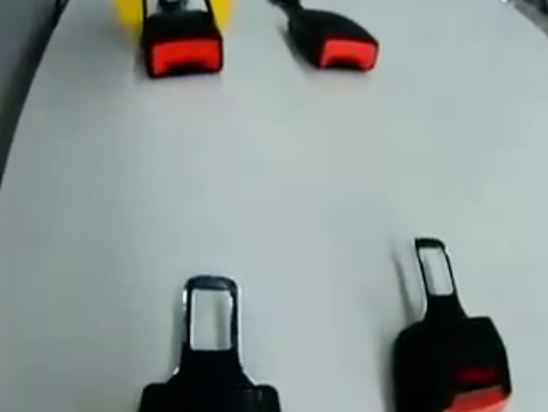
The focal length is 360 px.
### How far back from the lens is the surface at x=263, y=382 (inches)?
around 4.9 in

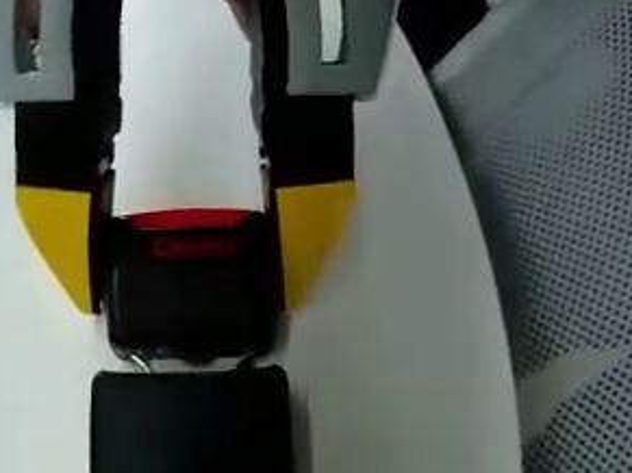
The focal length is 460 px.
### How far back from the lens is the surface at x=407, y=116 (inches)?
around 8.4 in

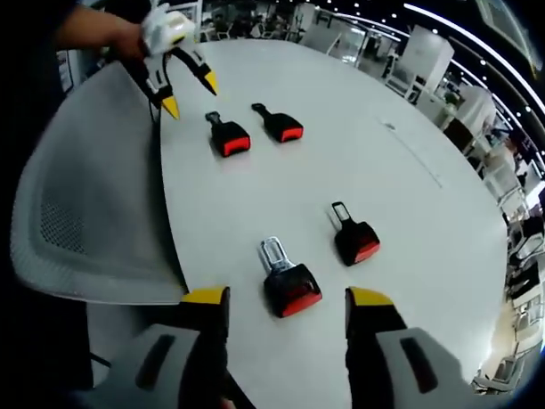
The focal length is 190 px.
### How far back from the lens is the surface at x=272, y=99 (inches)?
around 16.8 in

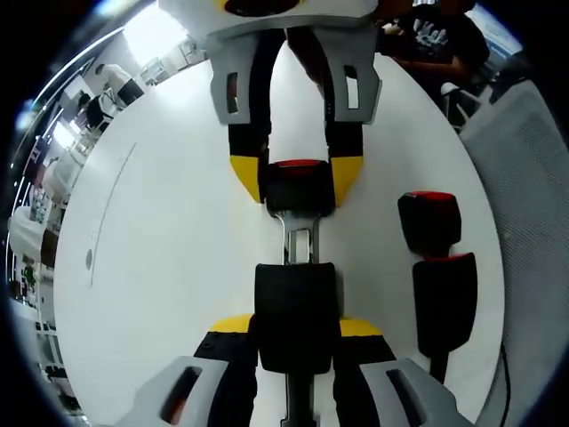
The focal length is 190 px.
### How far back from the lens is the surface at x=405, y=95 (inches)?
around 7.6 in

